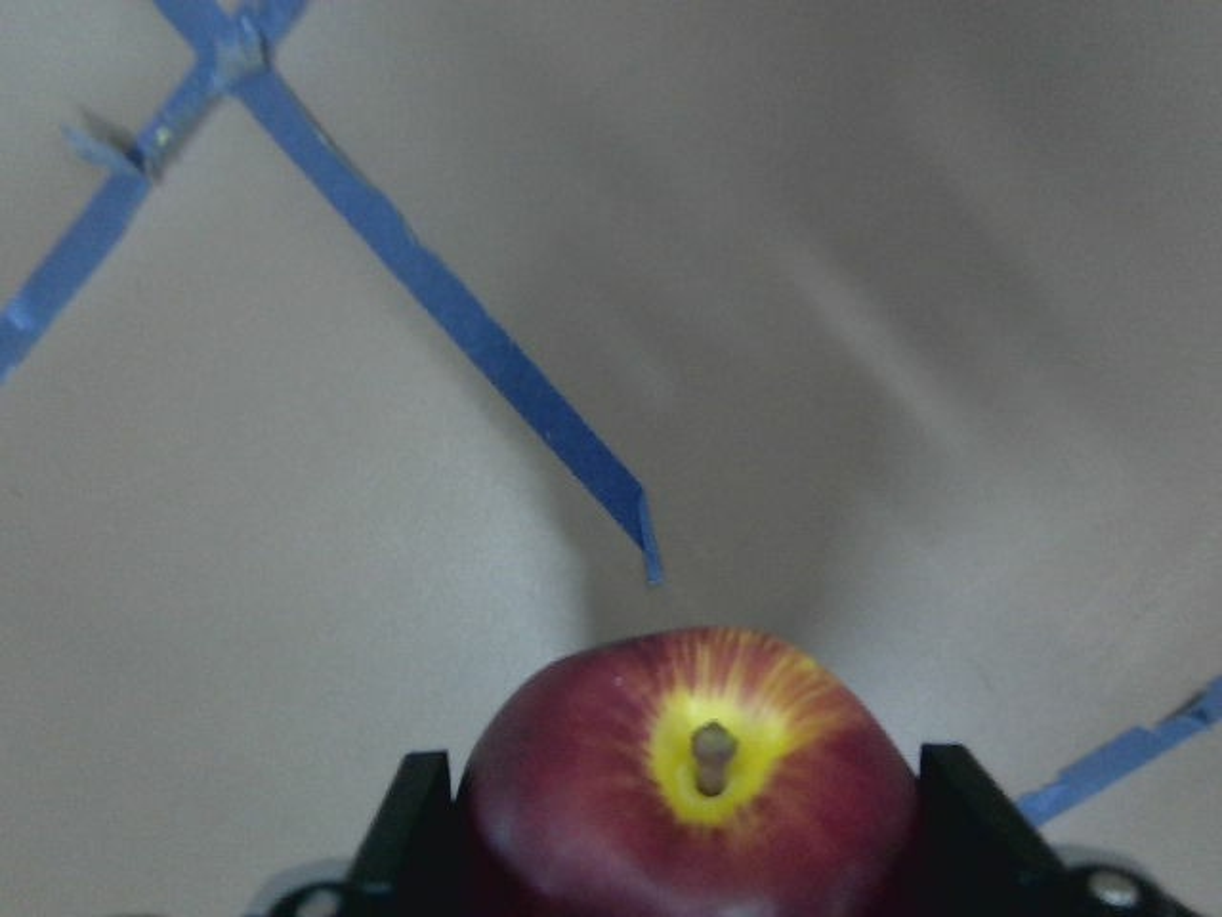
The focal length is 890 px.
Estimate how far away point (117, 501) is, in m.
0.223
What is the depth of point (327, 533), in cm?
22.2
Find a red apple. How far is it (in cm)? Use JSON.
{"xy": [697, 772], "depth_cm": 13.2}
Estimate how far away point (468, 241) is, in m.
0.209
